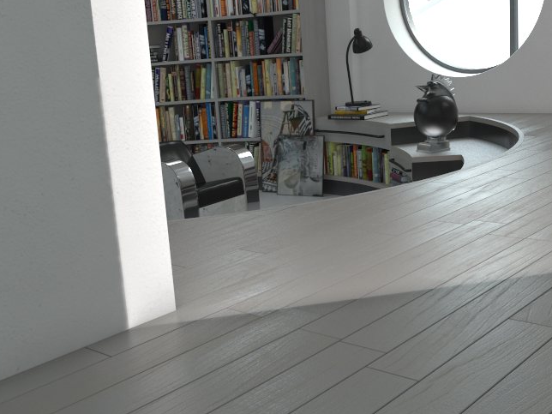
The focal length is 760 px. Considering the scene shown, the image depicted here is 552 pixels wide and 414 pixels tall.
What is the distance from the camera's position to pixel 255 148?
23.9 feet

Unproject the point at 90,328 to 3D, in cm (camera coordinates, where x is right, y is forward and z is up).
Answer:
(-45, 184, -29)

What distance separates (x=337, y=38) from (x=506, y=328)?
551 centimetres

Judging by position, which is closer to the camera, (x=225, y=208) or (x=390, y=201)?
(x=390, y=201)

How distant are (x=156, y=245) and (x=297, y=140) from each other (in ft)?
16.5

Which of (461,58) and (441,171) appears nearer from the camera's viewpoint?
(441,171)

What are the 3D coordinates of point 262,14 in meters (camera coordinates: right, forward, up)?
(-0.12, 6.95, 1.77)

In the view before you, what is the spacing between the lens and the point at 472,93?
6.32 m

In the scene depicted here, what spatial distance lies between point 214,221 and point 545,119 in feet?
11.2

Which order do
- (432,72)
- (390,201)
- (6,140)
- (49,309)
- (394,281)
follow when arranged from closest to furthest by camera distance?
(6,140) → (49,309) → (394,281) → (390,201) → (432,72)

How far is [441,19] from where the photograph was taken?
25875mm

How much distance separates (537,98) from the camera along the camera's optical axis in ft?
19.6

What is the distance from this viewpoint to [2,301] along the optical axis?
166 cm

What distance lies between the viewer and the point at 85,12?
1753 mm

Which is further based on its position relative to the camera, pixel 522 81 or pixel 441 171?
pixel 522 81

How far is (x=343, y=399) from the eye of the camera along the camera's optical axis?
4.83 ft

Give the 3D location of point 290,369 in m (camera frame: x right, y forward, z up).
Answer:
(0.03, 1.63, -0.35)

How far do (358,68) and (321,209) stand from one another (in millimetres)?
4093

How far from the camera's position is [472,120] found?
6.11 metres

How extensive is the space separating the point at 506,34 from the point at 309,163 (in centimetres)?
2028

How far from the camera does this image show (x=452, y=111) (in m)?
5.44

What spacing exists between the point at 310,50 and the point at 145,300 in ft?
17.1

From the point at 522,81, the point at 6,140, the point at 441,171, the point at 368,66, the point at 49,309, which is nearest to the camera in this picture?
the point at 6,140
